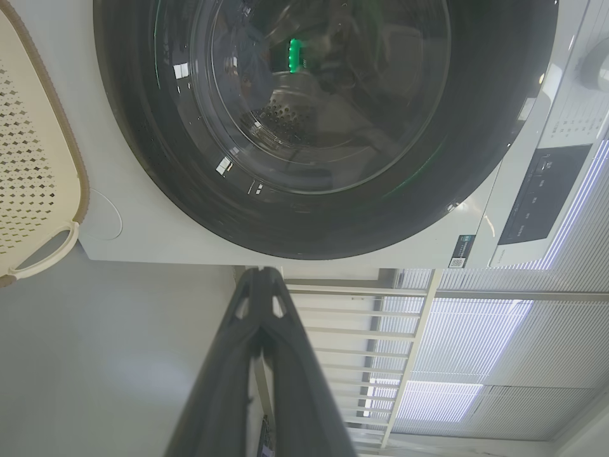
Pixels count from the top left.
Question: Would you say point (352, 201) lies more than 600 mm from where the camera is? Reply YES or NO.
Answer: NO.

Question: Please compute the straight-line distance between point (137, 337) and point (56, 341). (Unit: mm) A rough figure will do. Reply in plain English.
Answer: Around 271 mm.

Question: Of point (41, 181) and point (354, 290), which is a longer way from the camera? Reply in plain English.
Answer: Point (354, 290) is more distant.

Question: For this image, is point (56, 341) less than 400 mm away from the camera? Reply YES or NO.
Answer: NO.

